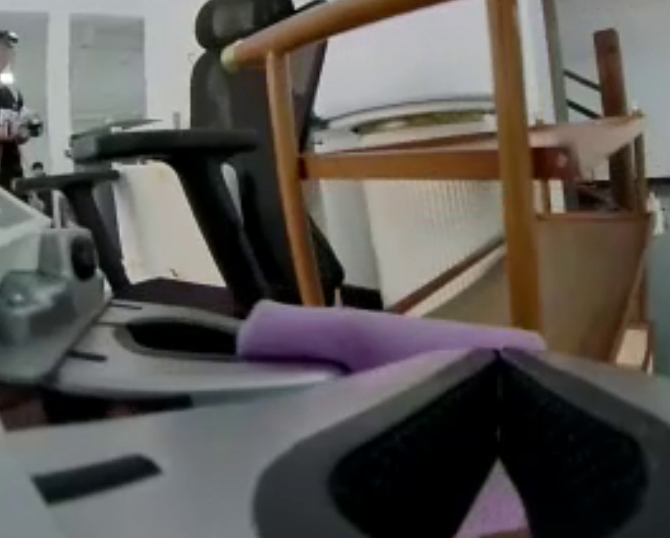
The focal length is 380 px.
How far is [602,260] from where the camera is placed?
18.75 inches

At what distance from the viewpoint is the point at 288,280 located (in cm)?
82.6

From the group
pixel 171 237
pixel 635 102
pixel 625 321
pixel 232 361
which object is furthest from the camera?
pixel 635 102

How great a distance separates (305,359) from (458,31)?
1123mm

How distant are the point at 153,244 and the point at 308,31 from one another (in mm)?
772

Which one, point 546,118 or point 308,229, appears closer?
point 308,229

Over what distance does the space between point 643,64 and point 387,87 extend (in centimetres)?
271.4

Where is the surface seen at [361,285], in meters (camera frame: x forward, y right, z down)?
(1.632, 0.105, 0.068)

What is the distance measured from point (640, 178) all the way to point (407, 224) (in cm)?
49.1

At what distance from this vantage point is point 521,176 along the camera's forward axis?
0.613ft

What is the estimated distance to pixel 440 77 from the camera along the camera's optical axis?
3.435ft

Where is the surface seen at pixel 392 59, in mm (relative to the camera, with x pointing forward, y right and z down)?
(1168, 151, -689)

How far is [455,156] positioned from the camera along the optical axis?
230mm

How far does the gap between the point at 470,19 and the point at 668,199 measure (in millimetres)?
2297

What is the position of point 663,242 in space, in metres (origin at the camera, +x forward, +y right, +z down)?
(1.403, 1.540, -0.044)

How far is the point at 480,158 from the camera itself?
216 millimetres

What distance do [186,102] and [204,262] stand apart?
2.174 metres

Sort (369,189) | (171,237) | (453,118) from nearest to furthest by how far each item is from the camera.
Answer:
(453,118), (369,189), (171,237)

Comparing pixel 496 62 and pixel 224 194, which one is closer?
pixel 496 62

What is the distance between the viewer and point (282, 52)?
0.309 metres

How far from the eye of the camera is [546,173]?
0.607 feet

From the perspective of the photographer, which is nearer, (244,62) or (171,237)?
(244,62)

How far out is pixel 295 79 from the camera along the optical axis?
0.720 m
